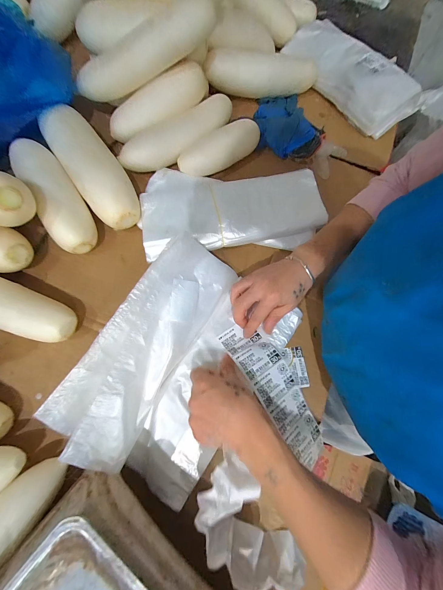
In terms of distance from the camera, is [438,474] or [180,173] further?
[180,173]

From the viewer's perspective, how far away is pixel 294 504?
0.700 feet

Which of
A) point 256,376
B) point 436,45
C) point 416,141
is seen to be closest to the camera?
point 256,376

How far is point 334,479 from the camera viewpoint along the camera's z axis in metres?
1.020

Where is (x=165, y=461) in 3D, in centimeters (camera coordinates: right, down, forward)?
(-7.4, 21.9, 31.0)

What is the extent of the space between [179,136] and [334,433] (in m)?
0.568

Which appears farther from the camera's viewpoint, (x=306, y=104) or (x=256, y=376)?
(x=306, y=104)

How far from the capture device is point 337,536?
0.648ft

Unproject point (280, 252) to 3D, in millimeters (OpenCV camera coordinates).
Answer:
(103, -74, 410)

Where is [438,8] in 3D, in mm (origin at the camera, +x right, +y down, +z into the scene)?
(621, -821, 676)

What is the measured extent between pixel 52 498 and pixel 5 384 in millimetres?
166

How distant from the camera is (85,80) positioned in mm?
393

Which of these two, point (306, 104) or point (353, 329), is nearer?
point (353, 329)

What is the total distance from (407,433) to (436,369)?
0.063 metres

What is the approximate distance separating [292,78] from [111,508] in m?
0.742

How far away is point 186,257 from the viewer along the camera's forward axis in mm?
337

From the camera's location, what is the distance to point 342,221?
0.328 metres

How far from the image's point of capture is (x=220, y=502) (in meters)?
0.249

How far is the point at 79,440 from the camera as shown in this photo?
0.249 metres

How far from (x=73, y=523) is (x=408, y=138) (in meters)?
1.309

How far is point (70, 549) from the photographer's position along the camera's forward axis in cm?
20.0

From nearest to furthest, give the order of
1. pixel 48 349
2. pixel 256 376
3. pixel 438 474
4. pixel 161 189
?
pixel 438 474, pixel 256 376, pixel 48 349, pixel 161 189

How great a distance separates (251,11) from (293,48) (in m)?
0.110
